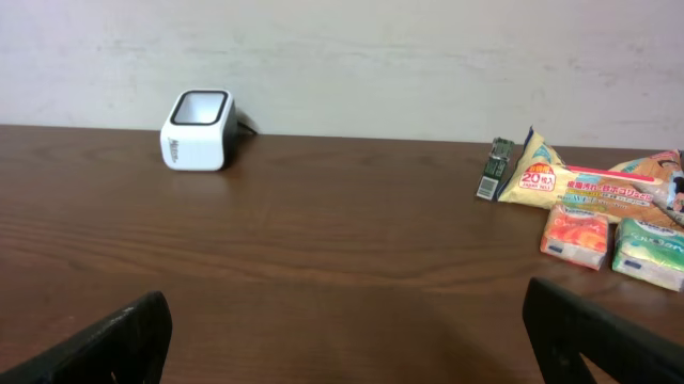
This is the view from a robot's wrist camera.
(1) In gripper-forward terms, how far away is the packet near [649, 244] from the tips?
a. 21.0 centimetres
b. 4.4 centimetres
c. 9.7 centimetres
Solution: a. 21.0 centimetres
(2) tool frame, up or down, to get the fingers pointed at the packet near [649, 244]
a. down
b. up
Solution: a. down
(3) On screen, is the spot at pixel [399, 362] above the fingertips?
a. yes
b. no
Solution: b. no
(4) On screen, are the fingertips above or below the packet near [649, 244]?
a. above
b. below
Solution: b. below
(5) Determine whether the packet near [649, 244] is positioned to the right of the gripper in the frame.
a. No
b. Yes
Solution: b. Yes
